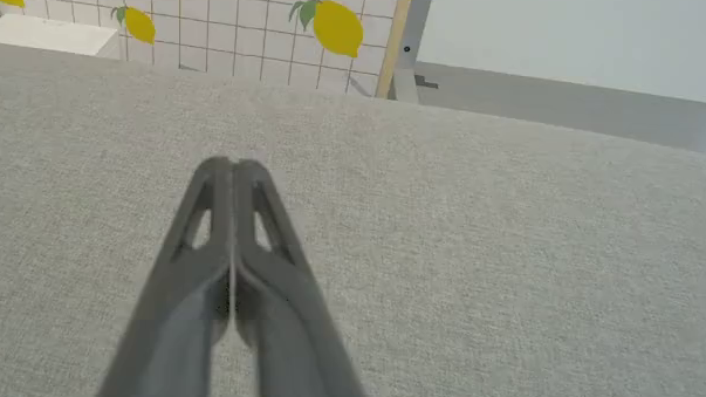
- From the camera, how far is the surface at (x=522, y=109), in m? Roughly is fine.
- About 1.19 m
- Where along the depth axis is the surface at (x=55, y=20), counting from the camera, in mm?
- About 906 mm
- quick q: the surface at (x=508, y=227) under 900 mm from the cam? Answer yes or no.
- Yes
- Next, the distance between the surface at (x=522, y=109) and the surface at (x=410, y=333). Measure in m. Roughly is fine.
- About 0.98 m
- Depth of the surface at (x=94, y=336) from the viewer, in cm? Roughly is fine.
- About 24 cm
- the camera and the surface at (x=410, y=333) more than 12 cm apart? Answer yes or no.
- Yes
